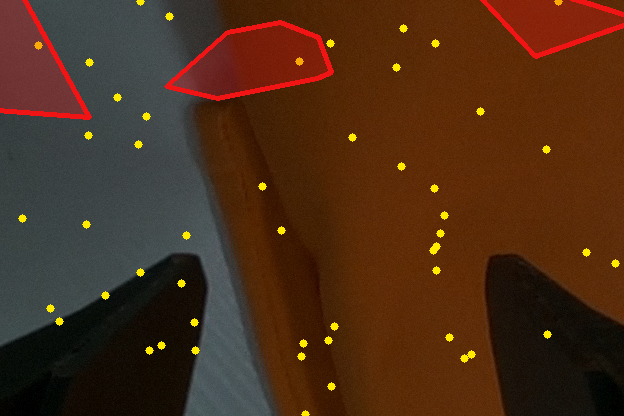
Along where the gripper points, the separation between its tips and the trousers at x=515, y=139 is 8.1 centimeters.
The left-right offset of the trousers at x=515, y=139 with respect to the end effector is 5.4 centimeters right.
